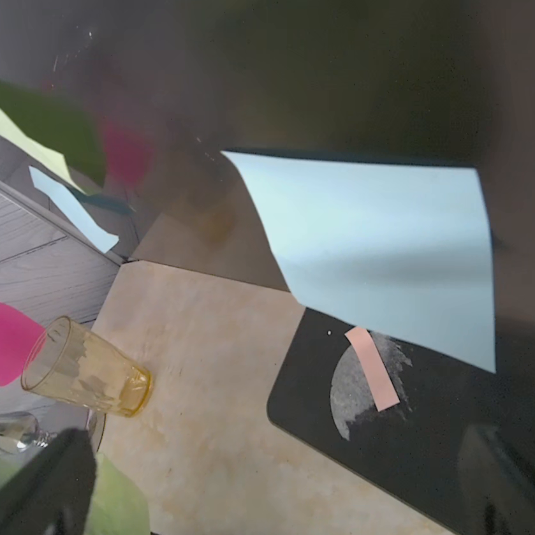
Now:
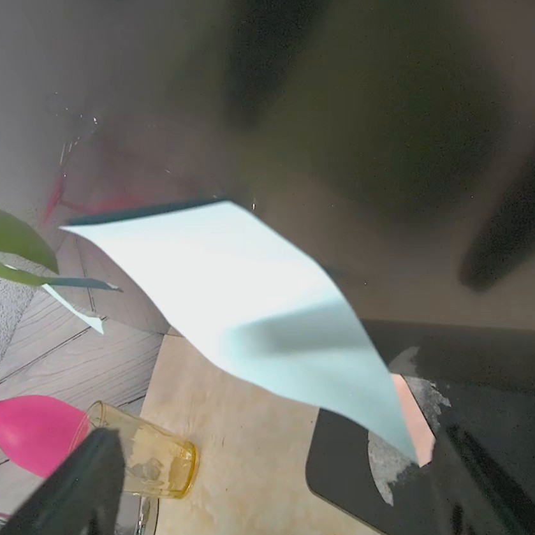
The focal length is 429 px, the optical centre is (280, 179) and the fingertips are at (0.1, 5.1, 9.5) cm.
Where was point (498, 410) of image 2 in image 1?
[455, 373]
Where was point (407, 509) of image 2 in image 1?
[362, 444]
